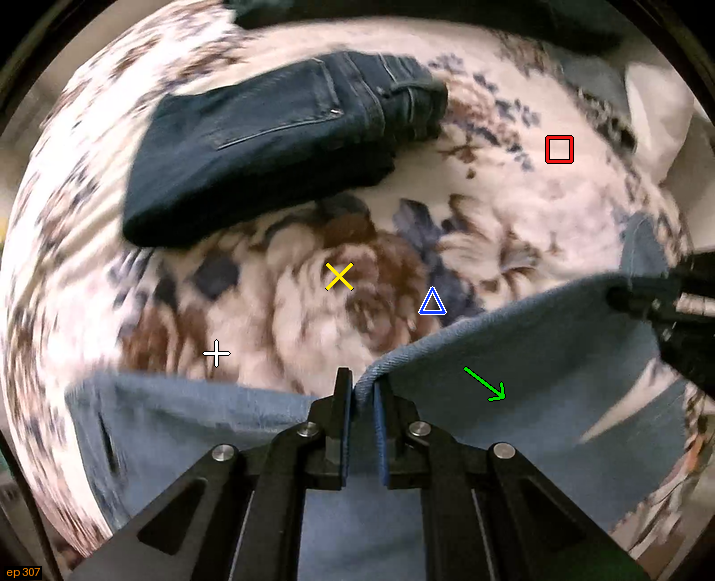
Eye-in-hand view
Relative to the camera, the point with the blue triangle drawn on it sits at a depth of 225 millimeters.
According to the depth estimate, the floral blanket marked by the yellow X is 226 millimeters from the camera.
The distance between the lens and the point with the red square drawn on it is 250 millimeters.
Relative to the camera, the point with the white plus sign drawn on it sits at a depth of 217 millimeters.
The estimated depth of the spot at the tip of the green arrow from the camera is 138 millimeters.
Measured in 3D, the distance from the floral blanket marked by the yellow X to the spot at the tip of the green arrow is 155 millimeters.
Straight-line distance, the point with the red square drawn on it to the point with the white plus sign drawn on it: 474 millimeters.
